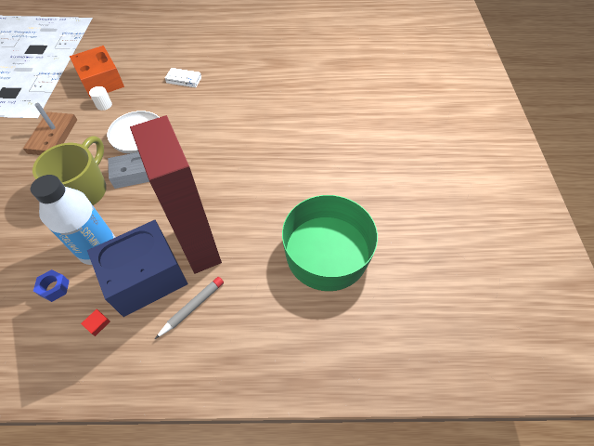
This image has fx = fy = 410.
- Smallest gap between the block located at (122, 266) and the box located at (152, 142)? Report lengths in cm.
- 1.2 centimetres.
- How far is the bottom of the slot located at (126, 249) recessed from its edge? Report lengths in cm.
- 0.6 centimetres.
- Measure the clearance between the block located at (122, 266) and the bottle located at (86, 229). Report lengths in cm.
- 1.6 centimetres.
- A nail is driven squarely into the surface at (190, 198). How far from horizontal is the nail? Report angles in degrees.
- 0 degrees.
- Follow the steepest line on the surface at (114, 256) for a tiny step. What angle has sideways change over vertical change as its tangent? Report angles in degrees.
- 90 degrees.
